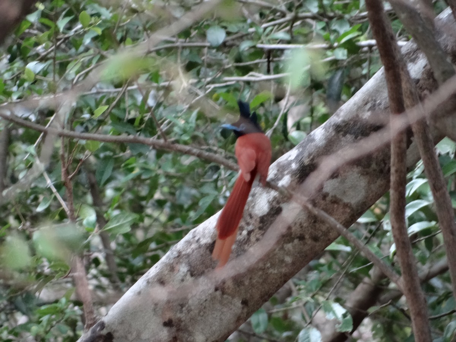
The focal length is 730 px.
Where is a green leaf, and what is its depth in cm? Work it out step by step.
Pixel: (120, 223)
Endpoints: (104, 230), (137, 215)
Apparent size = √((137 − 104)² + (230 − 215)²) = 36 px
Real size ≈ 4.5 cm
Depth = focal length × real size ÷ apparent size = 730 × 4.5 ÷ 36 = 91.2 cm
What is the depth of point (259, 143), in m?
0.821
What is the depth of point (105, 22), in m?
1.040
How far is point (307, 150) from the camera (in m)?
0.855
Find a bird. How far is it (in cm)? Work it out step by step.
Pixel: (249, 170)
Endpoints: (220, 267), (255, 114)
Apparent size = √((255 − 220)² + (267 − 114)²) = 157 px
Real size ≈ 17.1 cm
Depth = focal length × real size ÷ apparent size = 730 × 17.1 ÷ 157 = 79.5 cm
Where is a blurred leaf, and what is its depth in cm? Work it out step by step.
Pixel: (58, 241)
Endpoints: (34, 243), (83, 238)
Apparent size = √((83 − 34)² + (243 − 238)²) = 49 px
Real size ≈ 5.0 cm
Depth = focal length × real size ÷ apparent size = 730 × 5.0 ÷ 49 = 74.5 cm
